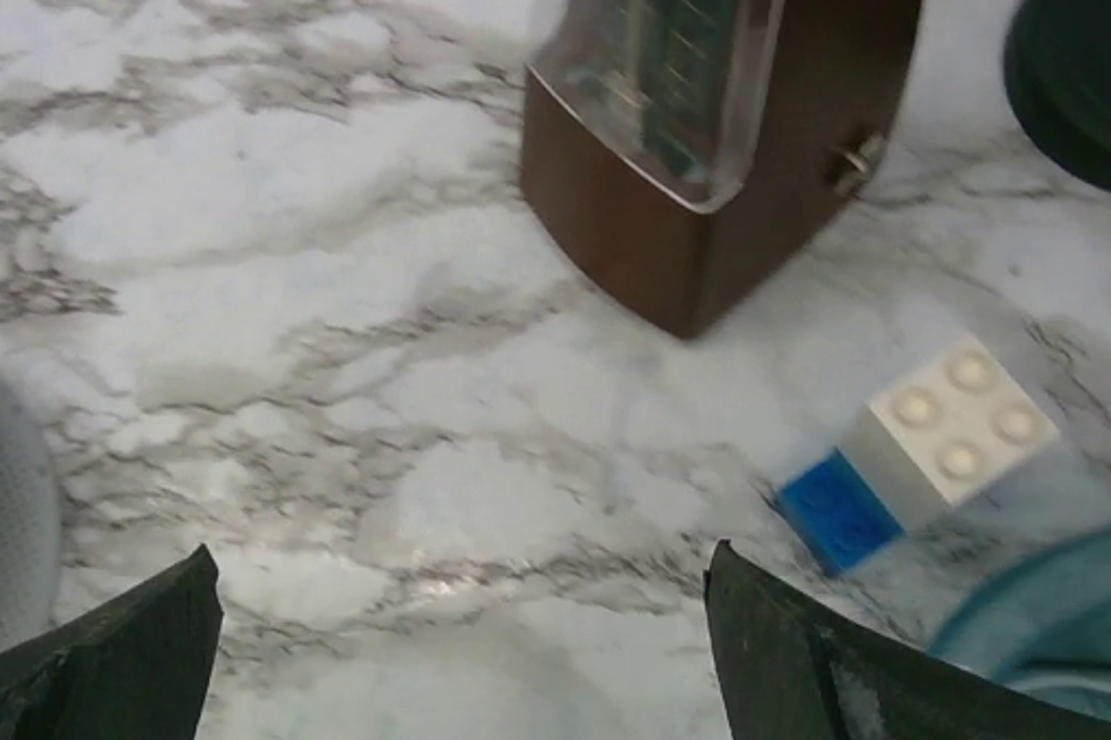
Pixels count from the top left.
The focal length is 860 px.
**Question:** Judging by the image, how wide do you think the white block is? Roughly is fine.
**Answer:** Somewhere near 0.04 m.

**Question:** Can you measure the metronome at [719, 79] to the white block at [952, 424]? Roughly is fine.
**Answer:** It's about 0.10 m.

